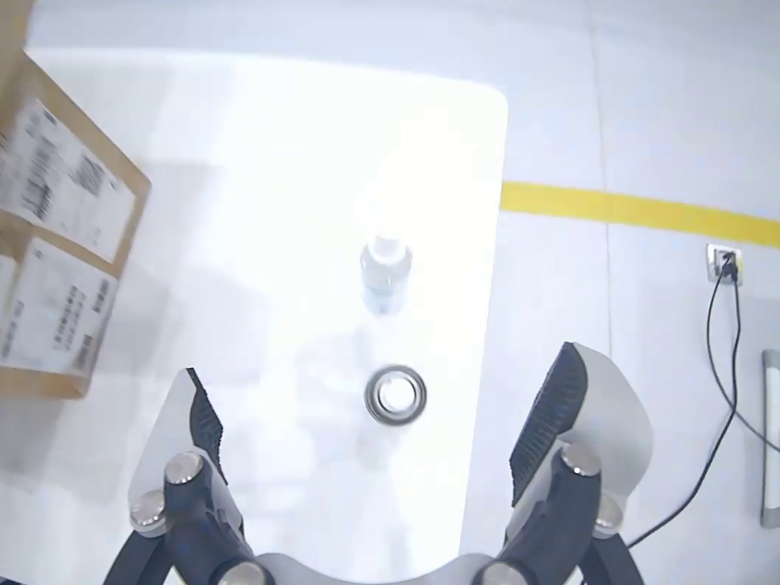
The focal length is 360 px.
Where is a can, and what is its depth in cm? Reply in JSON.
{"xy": [396, 392], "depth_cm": 33.4}
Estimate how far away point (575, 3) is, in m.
1.206
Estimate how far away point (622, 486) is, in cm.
8.0
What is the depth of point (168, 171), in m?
0.371
